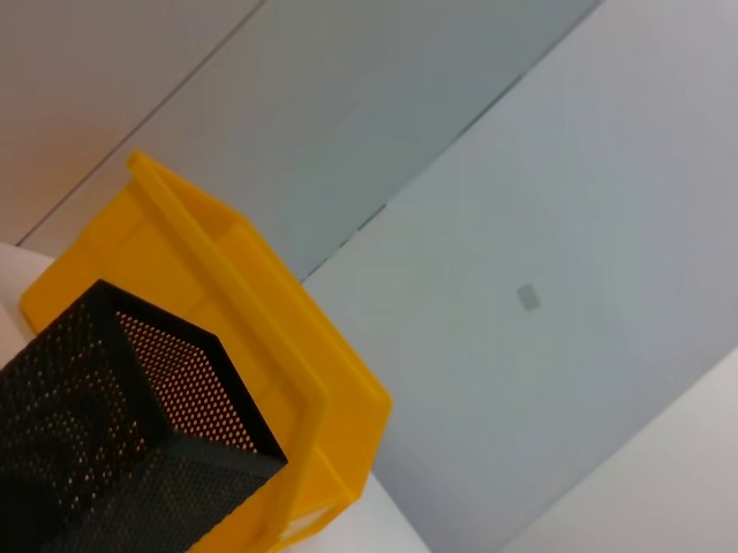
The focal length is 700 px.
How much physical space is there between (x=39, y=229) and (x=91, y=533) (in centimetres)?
31.5

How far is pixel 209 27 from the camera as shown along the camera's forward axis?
451 millimetres

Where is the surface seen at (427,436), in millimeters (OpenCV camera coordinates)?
(80, 189, 851)

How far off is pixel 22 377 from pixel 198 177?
336 mm

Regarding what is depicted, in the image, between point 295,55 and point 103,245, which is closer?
point 103,245

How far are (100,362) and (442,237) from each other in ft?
2.12

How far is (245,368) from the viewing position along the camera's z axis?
367 millimetres

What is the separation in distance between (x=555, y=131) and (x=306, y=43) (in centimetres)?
40.8

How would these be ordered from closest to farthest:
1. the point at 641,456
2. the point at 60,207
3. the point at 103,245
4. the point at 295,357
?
the point at 295,357 < the point at 103,245 < the point at 60,207 < the point at 641,456

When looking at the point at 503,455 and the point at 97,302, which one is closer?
the point at 97,302

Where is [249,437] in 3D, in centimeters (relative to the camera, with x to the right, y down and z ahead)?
(-4.5, 6.3, 28.1)

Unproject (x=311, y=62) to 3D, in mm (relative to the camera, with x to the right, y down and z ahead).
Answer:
(-38, -169, 549)

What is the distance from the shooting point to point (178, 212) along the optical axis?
0.39 metres

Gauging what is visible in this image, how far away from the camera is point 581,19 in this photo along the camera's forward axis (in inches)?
32.59

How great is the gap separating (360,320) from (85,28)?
52.7cm

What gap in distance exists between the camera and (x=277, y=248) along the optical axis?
751 mm

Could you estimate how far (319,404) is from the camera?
345 millimetres

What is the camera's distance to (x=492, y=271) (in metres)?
0.84

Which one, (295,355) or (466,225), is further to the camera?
(466,225)

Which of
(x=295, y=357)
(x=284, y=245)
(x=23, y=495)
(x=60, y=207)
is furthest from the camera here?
(x=284, y=245)

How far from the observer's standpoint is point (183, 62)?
46.0 cm

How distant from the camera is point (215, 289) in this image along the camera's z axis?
37.8 centimetres

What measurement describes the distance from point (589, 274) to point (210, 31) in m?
0.55
